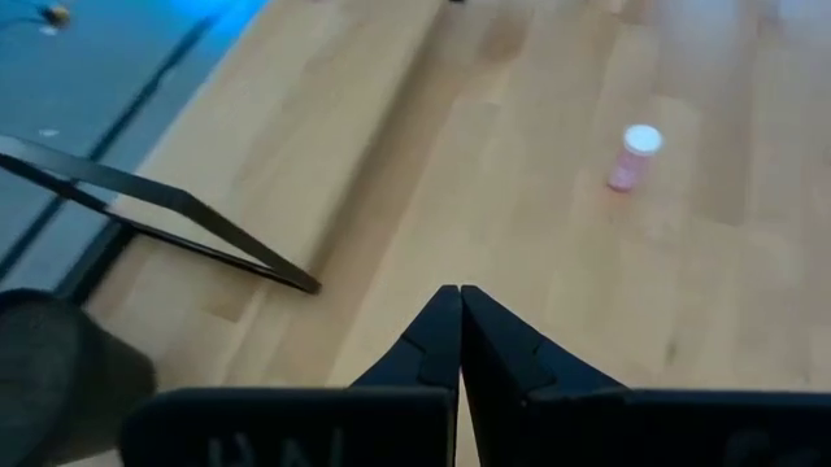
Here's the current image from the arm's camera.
For the fingers to line up with the pink bottle at pixel <642, 136>, the hand should shift 16.4 cm to the right.
In the pointing direction, the distance still to close between the jaws and the pink bottle at pixel <642, 136> is 23.9 cm.
According to the wrist camera, the pink bottle at pixel <642, 136> sits relative to the claw's center line at 1.8 cm up.
